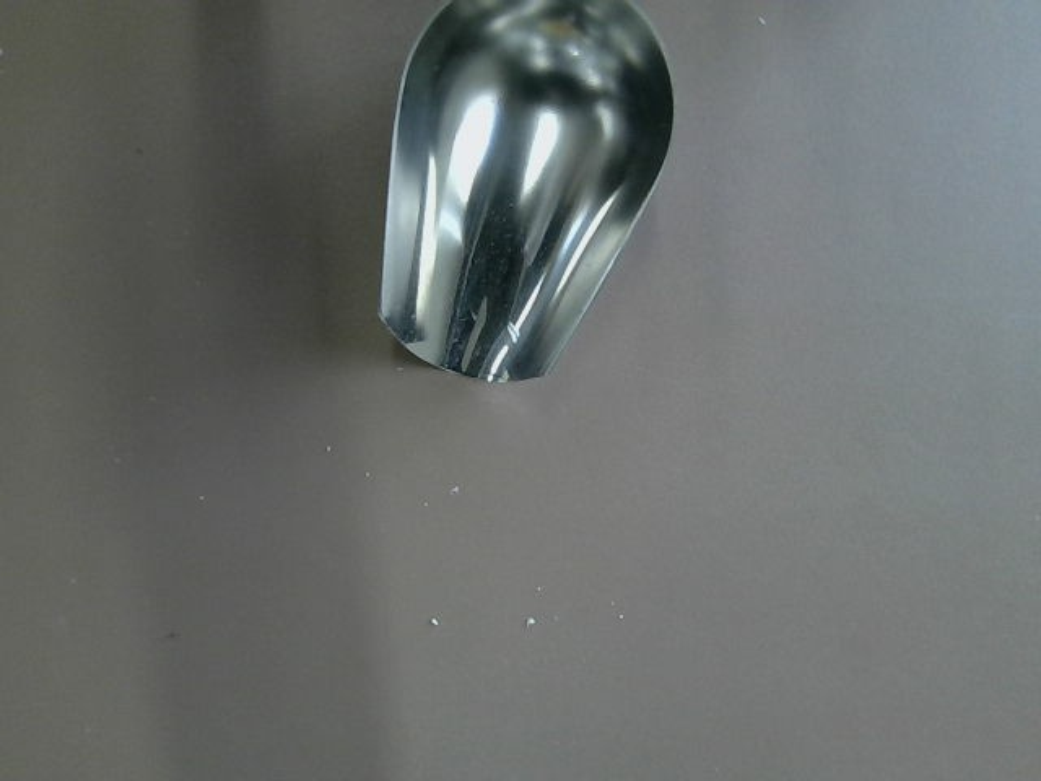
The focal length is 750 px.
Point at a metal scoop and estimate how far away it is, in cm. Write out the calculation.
Position in the image: (532, 130)
Edge pixels: (391, 175), (646, 198)
Span in the image = sqrt((646 - 391)**2 + (198 - 175)**2) = 256 px
True span ~ 9.3 cm
Depth = focal length * true span / span in the image = 750 * 9.3 / 256 = 27.2 cm
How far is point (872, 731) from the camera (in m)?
0.324
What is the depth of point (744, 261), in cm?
30.9
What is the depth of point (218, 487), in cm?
30.4
